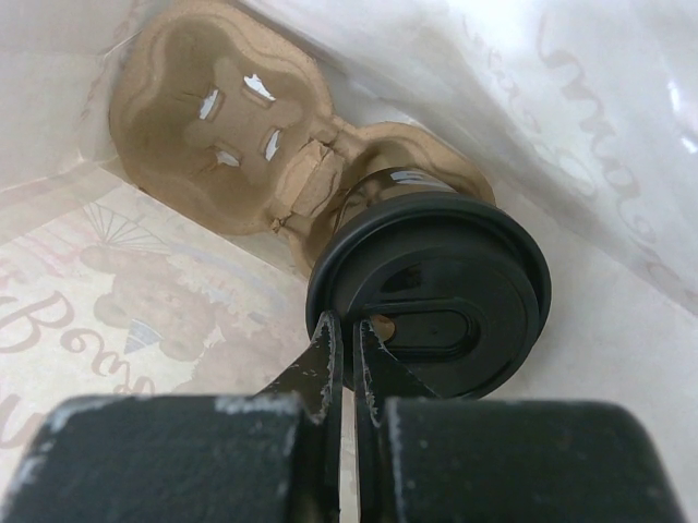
Q1. How much is the distance from the spot at pixel x=383, y=387 to the spot at pixel x=480, y=311, in mm? No need to be exact.
A1. 64 millimeters.

Q2. how far away is the spot at pixel x=146, y=469 from the spot at pixel x=528, y=301
Measure in mm. No need to be exact.
A2. 125 millimeters.

Q3. How long would a straight line from the spot at pixel x=206, y=432 to the spot at pixel x=443, y=429 be, in mm? No need to be exact.
A3. 18 millimeters.

Q4. Can you tell if the spot at pixel x=348, y=338 is closer to the camera than the spot at pixel x=206, y=432? (yes/no)
A4. No.

Q5. closest to cam between the spot at pixel x=528, y=301 and the spot at pixel x=443, y=429?
A5. The spot at pixel x=443, y=429.

Q6. What's the z-distance of the spot at pixel x=480, y=311 from the camera, in mm? No need to be exact.
A6. 135 millimeters.

Q7. What's the z-distance of the spot at pixel x=383, y=387 from the camera, in mm? No need to be exact.
A7. 82 millimeters.

